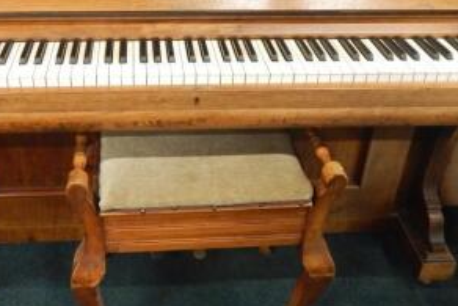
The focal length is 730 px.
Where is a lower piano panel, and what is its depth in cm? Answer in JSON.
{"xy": [44, 160], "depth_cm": 192.6}
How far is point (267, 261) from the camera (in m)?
1.987
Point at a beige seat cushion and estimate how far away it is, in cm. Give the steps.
Location: (199, 170)
Opposite edges: (101, 171), (301, 170)
Size in the image = √((301 - 101)² + (171 - 170)²) = 200 px
Physical size ≈ 41.3 cm
Depth = focal length × physical size / size in the image = 730 × 41.3 / 200 = 150.7 cm
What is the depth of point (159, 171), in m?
1.507
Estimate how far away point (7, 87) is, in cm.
142.1
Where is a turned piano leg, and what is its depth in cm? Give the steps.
Location: (427, 204)
Opposite edges: (425, 283), (428, 127)
Size in the image = √((428 - 425)² + (283 - 127)²) = 156 px
Physical size ≈ 41.1 cm
Depth = focal length × physical size / size in the image = 730 × 41.1 / 156 = 192.3 cm
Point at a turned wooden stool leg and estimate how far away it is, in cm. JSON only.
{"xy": [311, 247], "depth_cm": 152.3}
